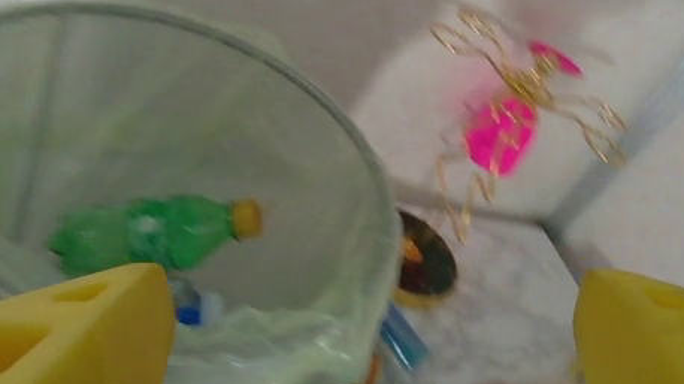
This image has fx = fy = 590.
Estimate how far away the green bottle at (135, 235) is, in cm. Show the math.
Actual size ≈ 16.4 cm
Edges: (49, 241), (261, 227)
Size in the image = sqrt((261 - 49)^2 + (241 - 227)^2) = 212 px
Depth = focal length * actual size / size in the image = 590 * 16.4 / 212 = 45.6 cm
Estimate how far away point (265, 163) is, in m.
0.456
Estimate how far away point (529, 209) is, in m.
1.030
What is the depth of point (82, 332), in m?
0.069
